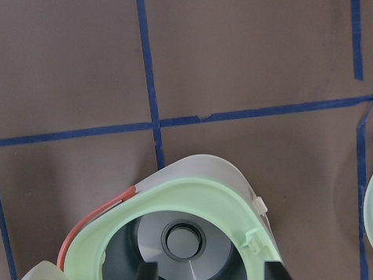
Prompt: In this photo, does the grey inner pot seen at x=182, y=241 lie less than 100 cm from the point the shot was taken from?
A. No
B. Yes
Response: B. Yes

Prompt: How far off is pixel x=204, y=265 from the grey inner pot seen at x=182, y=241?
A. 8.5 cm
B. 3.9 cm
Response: B. 3.9 cm

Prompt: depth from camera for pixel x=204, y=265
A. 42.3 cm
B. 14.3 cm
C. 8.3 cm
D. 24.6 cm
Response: A. 42.3 cm

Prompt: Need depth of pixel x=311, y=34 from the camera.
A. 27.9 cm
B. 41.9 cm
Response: B. 41.9 cm

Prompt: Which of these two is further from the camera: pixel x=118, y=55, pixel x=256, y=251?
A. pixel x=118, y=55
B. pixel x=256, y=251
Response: A. pixel x=118, y=55

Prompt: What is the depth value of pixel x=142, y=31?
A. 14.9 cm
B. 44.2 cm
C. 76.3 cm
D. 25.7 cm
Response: B. 44.2 cm

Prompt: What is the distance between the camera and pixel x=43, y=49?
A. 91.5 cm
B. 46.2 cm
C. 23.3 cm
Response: B. 46.2 cm

